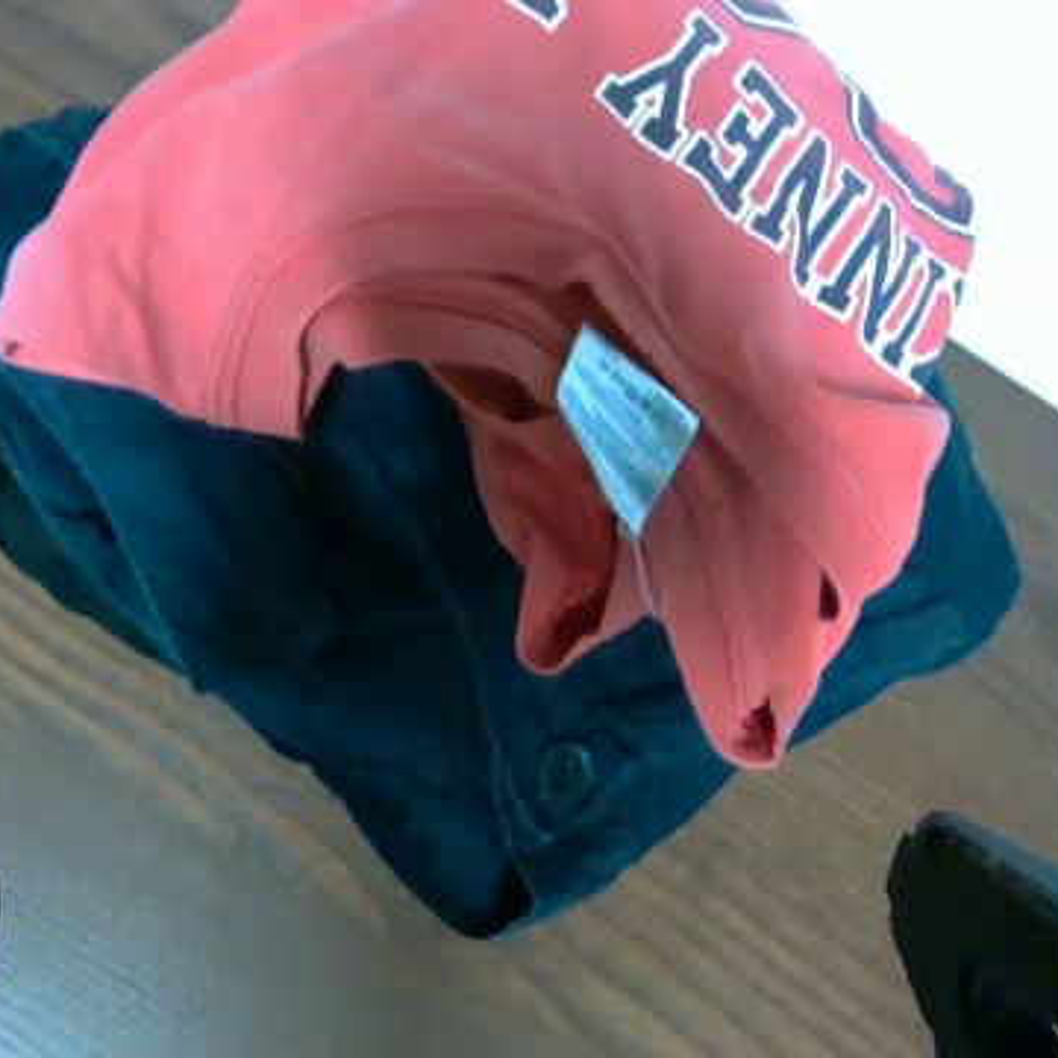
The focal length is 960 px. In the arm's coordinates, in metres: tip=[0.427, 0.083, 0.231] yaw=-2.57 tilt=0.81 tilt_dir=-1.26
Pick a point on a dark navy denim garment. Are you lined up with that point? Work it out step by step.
Dark navy denim garment: pixel (295, 562)
Where the gripper would land if it went straight down: (247, 850)
Offset right in the picture ≈ -0.003 m
Offset up in the picture ≈ 0.068 m
Picture right, in the arm's axes = (cos(yaw), sin(yaw)) = (cos(-2.57), sin(-2.57)) = (-0.841, -0.541)
Picture up, in the arm's axes = (-sin(yaw), cos(yaw)) = (0.541, -0.841)
Move = offset right × picture right + offset up × picture up = -0.003 × (-0.841, -0.541) + 0.068 × (0.541, -0.841) = (0.039, -0.056) m
New position = tip + move = (0.427, 0.083) + (0.039, -0.056) = (0.466, 0.027) m
Distance to move = √(0.039² + (-0.056)²) = 0.068 m
Lined up (within 0.02 m)? 0.068 ≥ 0.02, so no
